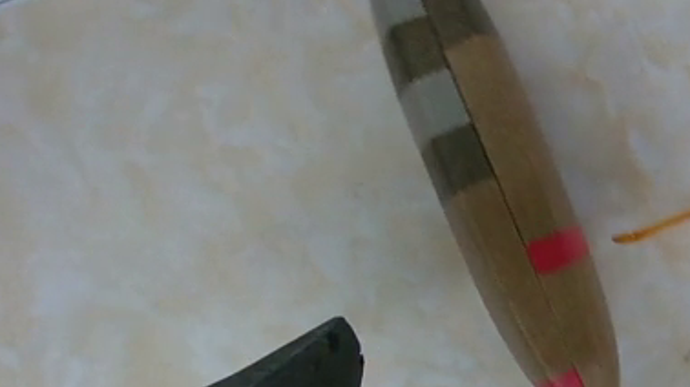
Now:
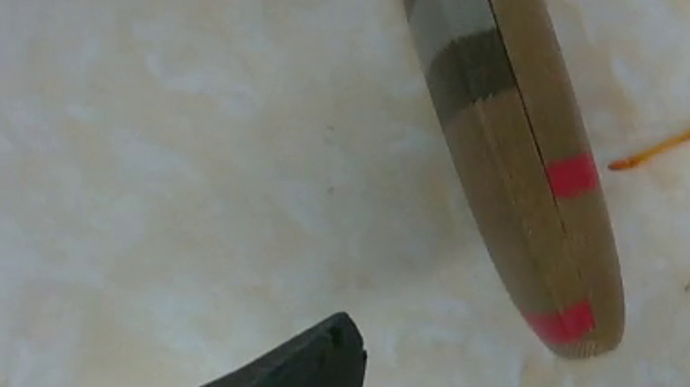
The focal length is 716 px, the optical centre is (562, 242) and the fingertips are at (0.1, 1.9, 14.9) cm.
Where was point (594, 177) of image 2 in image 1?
[580, 253]
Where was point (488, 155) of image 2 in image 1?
[472, 236]
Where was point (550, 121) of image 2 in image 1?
[528, 204]
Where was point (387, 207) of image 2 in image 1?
[403, 260]
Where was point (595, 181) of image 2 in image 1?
[583, 256]
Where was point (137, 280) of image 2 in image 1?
[178, 310]
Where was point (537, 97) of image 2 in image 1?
[515, 184]
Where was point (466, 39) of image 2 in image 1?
[443, 135]
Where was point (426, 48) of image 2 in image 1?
[417, 137]
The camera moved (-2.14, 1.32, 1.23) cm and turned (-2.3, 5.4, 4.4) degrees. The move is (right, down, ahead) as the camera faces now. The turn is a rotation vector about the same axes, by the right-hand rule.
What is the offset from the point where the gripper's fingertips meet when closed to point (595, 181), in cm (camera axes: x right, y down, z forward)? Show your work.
In image 1: (583, 256)
Lens distortion: small
Corrected for the turn = (583, 256) rotated by (2.3, -5.4, -4.4) degrees = (515, 228)
Disparity in x = 515 - 595 = -80 px
Pixels from centre = 515 - 562 = -47 px
Depth = (focal length · move right - pixels from centre · move ahead) / disparity = (716 · (-2.14) - (-47) · 1.23) / (-80) = (-1532.24 - (-57.81)) / (-80) = -1474.43 / (-80) = 18.4 cm
Right of the camera = (x - centre x) · depth / focal length = (595 - 562) · 18.4 / 716 = 0.8 cm
Down from the camera = (y - centre y) · depth / focal length = (181 - 242) · 18.4 / 716 = -1.6 cm
From the fingertips = (right, down, depth) - fingertips = (0.8, -1.6, 18.4) - (0.1, 1.9, 14.9) = (0.7, -3.5, 3.5) cm
Between the fingers? no
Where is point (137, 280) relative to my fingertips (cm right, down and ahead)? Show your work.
In image 1: (178, 310)
Lens distortion: small
Corrected for the turn = (178, 310) rotated by (2.3, -5.4, -4.4) degrees = (94, 318)
Disparity in x = 94 - 137 = -43 px
Pixels from centre = 94 - 562 = -468 px
Depth = (focal length · move right - pixels from centre · move ahead) / disparity = (716 · (-2.14) - (-468) · 1.23) / (-43) = (-1532.24 - (-575.64)) / (-43) = -956.6 / (-43) = 22.2 cm
Right of the camera = (x - centre x) · depth / focal length = (137 - 562) · 22.2 / 716 = -13.2 cm
Down from the camera = (y - centre y) · depth / focal length = (280 - 242) · 22.2 / 716 = 1.2 cm
From the fingertips = (right, down, depth) - fingertips = (-13.2, 1.2, 22.2) - (0.1, 1.9, 14.9) = (-13.3, -0.7, 7.3) cm
Between the fingers? no
